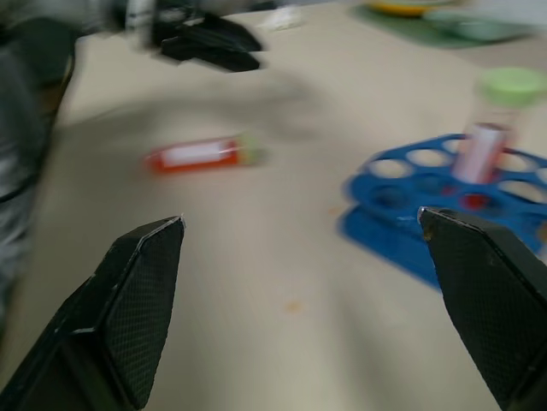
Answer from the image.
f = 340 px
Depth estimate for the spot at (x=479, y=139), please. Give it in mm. Around 226 millimetres.
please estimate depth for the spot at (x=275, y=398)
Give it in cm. Around 18.4 centimetres.
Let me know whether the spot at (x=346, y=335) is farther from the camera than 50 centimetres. No.
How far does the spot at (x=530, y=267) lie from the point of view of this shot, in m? Around 0.064 metres.
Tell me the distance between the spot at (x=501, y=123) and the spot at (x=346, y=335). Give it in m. Around 0.166 metres.
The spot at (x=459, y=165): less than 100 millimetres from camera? No.
